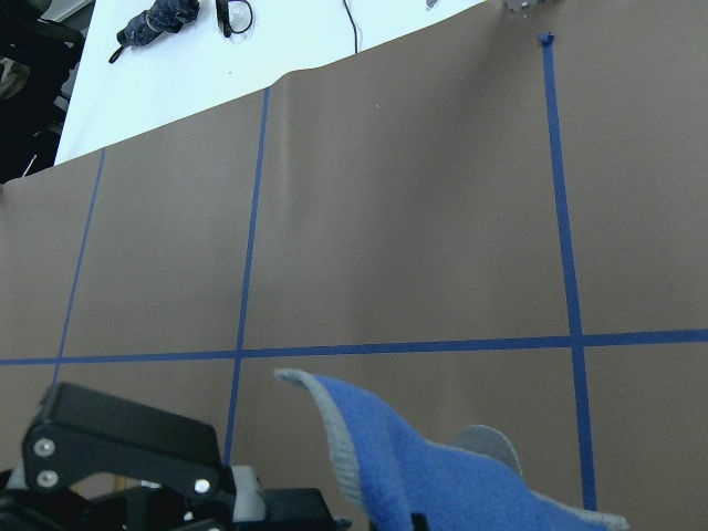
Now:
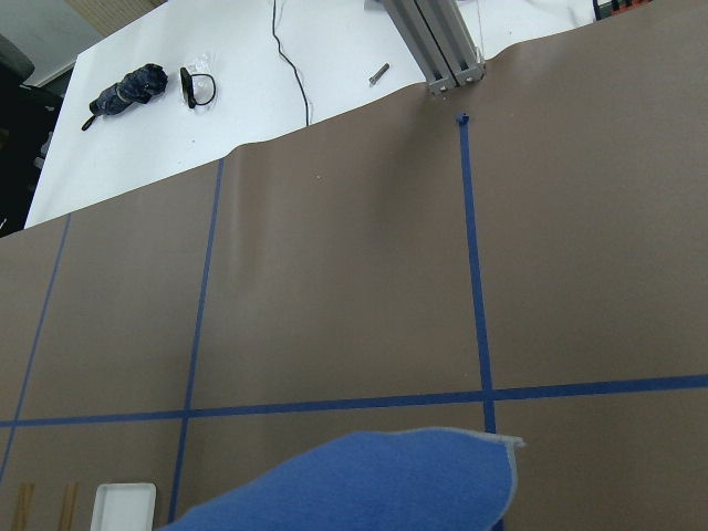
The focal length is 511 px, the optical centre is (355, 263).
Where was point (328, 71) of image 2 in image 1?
out of view
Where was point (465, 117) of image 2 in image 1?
[549, 37]
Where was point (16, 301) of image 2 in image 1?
[52, 239]
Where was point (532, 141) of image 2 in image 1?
[632, 62]
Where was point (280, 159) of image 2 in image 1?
[334, 87]
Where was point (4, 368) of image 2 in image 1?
[45, 306]
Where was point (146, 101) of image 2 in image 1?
[177, 30]
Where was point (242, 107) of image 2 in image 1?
[283, 35]
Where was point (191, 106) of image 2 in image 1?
[227, 35]
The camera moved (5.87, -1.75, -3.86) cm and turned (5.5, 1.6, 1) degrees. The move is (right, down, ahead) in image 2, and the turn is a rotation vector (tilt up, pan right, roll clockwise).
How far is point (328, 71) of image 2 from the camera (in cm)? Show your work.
Same point in image 1: out of view, so can't triangulate
Depth by eye ≈ 93.7 cm
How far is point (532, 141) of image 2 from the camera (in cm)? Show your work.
Same point in image 1: (632, 62)
Lens distortion: small
Without the rotation = (632, 62) rotated by (-5.5, -1.6, -1) degrees = (602, 115)
Disparity in x = 602 − 532 = 70 px
Pixels from centre = 602 − 355 = 247 px
Depth = (focal length × move right − pixels from centre × move ahead) / disparity = (511 × 5.87 − 247 × (-3.86)) / 70 = (2999.57 − (-953.42)) / 70 = 3952.99 / 70 = 56.5 cm
